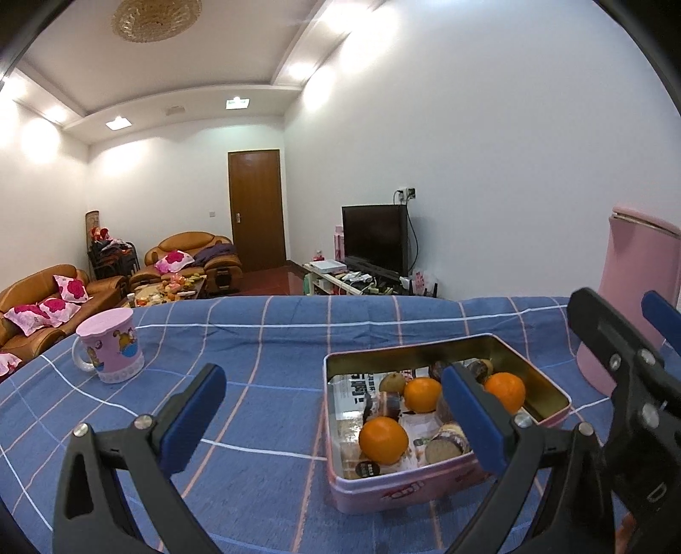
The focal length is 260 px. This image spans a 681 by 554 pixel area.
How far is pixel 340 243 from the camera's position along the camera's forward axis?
232.9 cm

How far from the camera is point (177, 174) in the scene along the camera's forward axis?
3342 millimetres

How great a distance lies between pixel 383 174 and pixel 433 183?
1.731 feet

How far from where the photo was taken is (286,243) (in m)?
4.444

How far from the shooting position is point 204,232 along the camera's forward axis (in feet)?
11.579

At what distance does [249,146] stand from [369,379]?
453.1cm

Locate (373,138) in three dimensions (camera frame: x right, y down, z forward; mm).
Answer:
(320, -1204, 1785)

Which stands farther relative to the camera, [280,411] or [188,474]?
[280,411]

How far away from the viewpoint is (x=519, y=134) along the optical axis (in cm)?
77.9

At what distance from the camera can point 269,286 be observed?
3.470 metres

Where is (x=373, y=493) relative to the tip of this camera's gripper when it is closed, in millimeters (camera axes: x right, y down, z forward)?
(23, 80, -16)

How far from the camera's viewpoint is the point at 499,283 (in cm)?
108.9

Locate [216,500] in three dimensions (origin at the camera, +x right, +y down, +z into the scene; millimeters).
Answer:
(-86, 154, 131)

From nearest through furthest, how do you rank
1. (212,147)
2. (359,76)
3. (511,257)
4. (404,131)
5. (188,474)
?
1. (188,474)
2. (511,257)
3. (404,131)
4. (359,76)
5. (212,147)

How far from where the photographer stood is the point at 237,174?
12.426 ft

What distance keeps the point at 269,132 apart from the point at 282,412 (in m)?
4.697

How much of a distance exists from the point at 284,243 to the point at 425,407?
4.417 metres

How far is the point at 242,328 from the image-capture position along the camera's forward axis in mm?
339

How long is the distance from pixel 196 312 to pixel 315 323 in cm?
19.2

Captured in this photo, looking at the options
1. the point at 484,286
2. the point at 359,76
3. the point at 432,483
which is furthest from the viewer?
the point at 359,76

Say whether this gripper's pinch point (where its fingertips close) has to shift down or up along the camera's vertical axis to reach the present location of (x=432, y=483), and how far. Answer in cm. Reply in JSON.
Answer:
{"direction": "down", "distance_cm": 8.0}

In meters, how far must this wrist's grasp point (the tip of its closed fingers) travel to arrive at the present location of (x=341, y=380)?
0.147

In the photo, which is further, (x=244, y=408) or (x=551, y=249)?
(x=551, y=249)

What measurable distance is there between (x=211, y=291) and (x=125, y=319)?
3010 millimetres

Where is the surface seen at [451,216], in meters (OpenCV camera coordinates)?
(0.660, -0.414, 1.300)

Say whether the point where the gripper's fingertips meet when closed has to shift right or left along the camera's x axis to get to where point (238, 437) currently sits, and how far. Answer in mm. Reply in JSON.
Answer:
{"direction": "left", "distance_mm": 85}

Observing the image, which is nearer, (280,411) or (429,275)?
(280,411)
